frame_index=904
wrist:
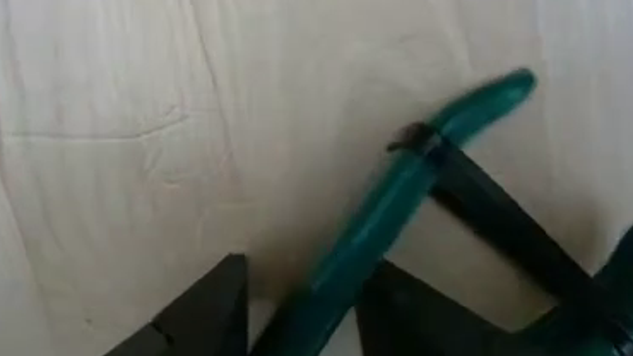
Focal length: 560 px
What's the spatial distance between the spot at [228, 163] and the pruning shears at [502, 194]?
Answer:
Around 0.050m.
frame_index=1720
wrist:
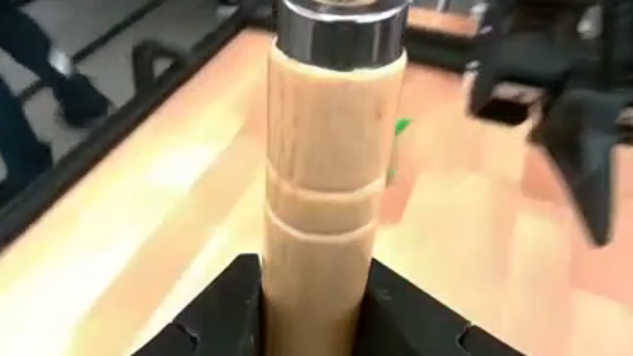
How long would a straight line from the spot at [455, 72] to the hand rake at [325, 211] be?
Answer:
0.683m or so.
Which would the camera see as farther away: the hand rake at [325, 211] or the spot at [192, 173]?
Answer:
Looks like the spot at [192, 173].
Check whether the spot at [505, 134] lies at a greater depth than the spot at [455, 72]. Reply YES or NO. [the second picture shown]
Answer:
NO
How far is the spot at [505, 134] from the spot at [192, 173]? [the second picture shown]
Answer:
Somewhere around 0.341m.
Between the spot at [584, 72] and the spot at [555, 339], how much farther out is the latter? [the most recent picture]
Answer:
0.097m, approximately.
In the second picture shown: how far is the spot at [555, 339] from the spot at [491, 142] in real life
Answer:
The distance is about 0.245m.
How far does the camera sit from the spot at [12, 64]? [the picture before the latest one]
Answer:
Estimated at 0.096m.
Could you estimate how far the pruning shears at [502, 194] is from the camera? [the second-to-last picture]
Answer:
The depth is 0.103m.
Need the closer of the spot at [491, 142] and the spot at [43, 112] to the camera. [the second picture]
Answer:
Should be the spot at [491, 142].
